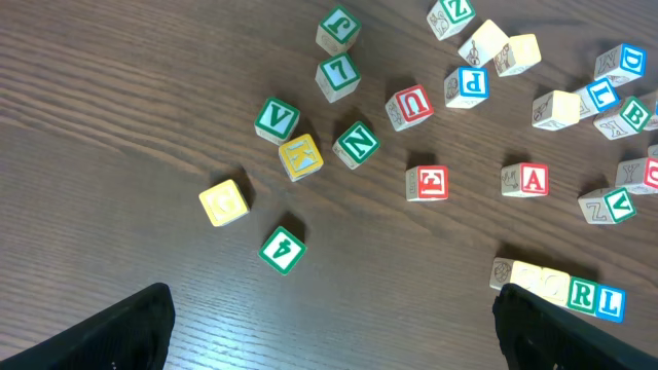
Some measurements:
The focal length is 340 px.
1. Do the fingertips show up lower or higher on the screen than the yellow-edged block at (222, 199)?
Lower
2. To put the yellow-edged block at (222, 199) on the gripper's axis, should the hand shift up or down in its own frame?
Down
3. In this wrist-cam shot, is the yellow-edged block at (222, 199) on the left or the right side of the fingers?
Left
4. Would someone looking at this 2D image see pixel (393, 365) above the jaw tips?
No
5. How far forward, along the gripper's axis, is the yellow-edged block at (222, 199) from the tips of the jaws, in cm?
Roughly 17.0 cm
